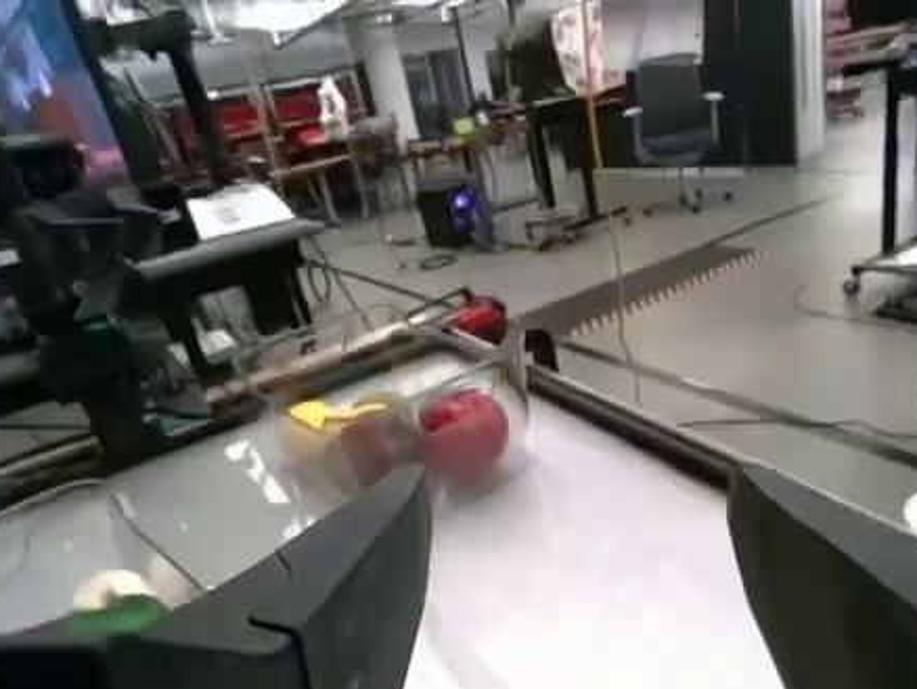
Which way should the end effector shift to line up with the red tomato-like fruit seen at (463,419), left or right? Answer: Left
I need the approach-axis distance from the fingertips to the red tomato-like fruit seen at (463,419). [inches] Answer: 14.4 inches
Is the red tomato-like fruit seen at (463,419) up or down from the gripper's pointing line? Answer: Down
